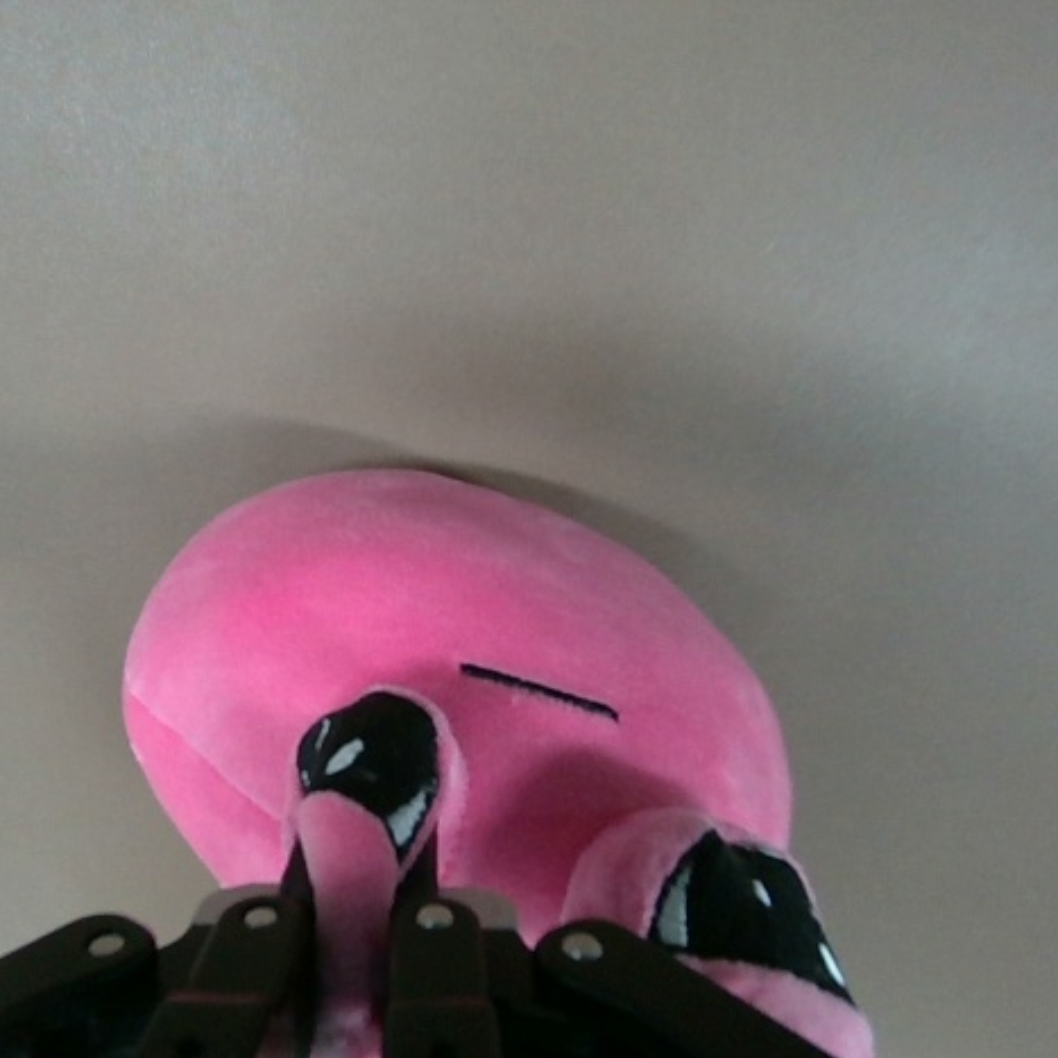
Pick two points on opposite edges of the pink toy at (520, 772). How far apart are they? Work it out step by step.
Real size ≈ 14.7 cm
Endpoints: (152, 781), (784, 767)
Size in pixels = sqrt((784 - 152)^2 + (781 - 767)^2) = 632 px
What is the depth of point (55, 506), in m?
0.30
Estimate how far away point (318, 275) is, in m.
0.28
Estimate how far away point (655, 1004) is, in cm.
9.9
